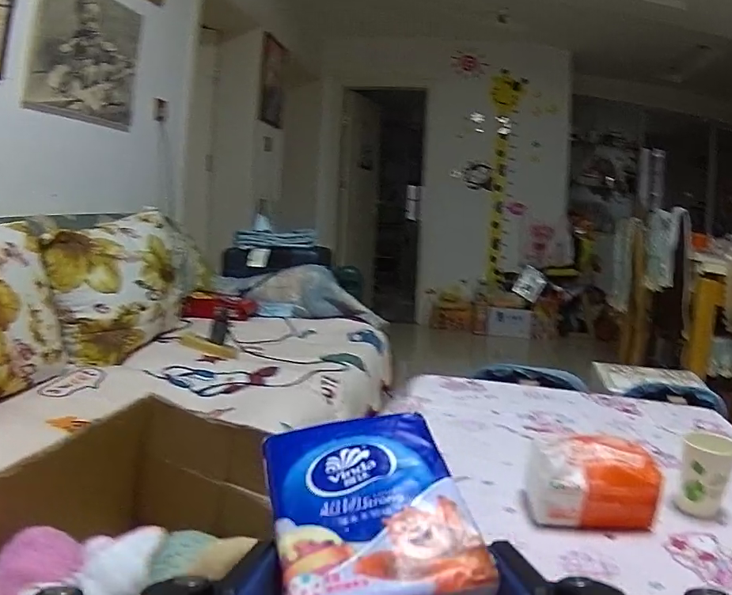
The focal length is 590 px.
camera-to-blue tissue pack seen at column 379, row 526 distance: 13.2 centimeters.
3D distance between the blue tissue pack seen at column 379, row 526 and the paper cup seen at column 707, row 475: 52.4 centimeters.
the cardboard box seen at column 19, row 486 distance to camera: 23.6 centimeters.
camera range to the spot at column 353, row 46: 420.0 centimeters.
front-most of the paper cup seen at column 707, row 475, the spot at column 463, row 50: The paper cup seen at column 707, row 475.
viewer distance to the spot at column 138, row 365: 133.1 centimeters.
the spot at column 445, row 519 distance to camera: 13.3 centimeters.
